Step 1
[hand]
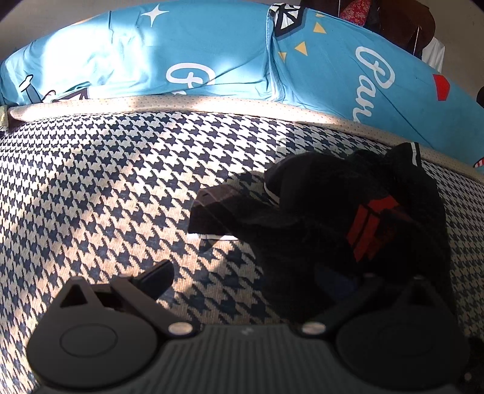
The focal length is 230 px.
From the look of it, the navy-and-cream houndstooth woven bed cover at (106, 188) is 210 millimetres from the camera.
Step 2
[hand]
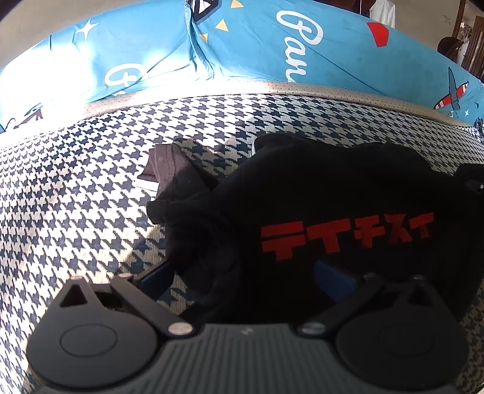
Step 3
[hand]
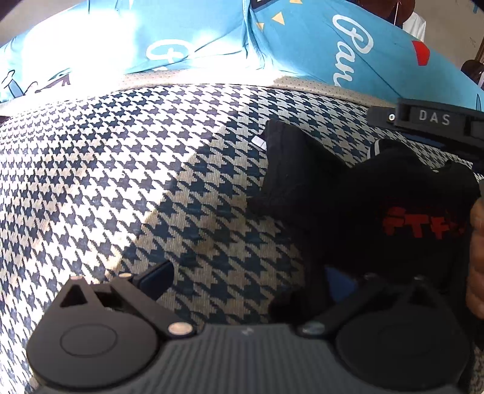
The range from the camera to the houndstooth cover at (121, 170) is 195 millimetres.
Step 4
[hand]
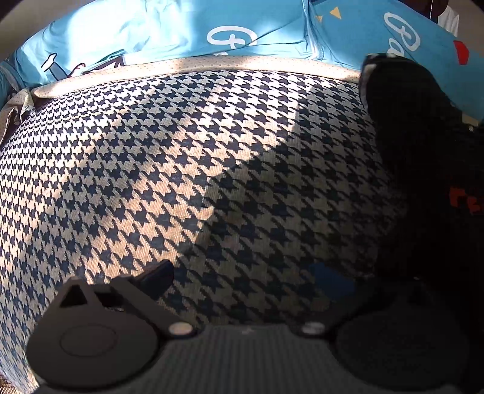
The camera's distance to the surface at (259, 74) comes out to 283 millimetres.
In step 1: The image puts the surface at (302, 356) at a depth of 48 millimetres.
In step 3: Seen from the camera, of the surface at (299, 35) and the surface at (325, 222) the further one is the surface at (299, 35).
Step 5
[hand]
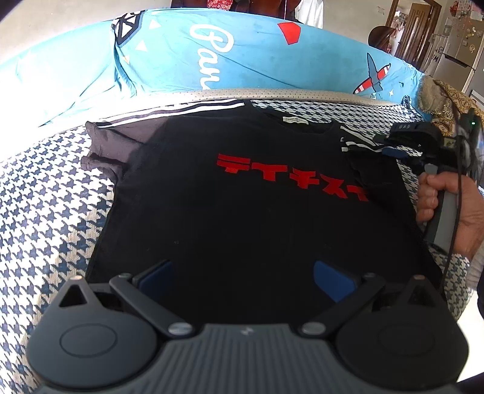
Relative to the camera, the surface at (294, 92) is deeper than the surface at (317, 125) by 68 millimetres.
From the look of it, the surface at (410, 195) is 310 millimetres from the camera.
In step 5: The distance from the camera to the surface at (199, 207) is 225 millimetres.
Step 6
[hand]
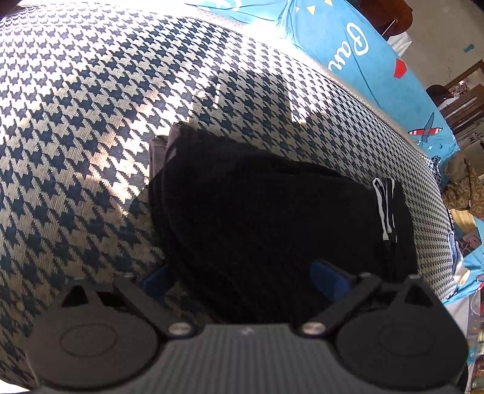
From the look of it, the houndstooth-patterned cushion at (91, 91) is 158 millimetres from the camera.
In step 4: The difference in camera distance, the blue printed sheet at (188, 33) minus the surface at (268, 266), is 101 millimetres.
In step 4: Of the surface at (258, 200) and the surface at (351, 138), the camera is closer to the surface at (258, 200).
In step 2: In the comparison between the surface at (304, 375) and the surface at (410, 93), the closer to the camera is the surface at (304, 375).
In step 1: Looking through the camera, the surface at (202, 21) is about 238 millimetres away.
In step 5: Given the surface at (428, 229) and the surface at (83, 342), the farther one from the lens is the surface at (428, 229).
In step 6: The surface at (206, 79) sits 230 millimetres from the camera.
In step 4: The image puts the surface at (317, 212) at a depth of 192 millimetres.
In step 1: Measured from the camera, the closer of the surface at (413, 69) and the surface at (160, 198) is the surface at (160, 198).
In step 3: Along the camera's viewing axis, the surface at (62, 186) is 178 millimetres out.
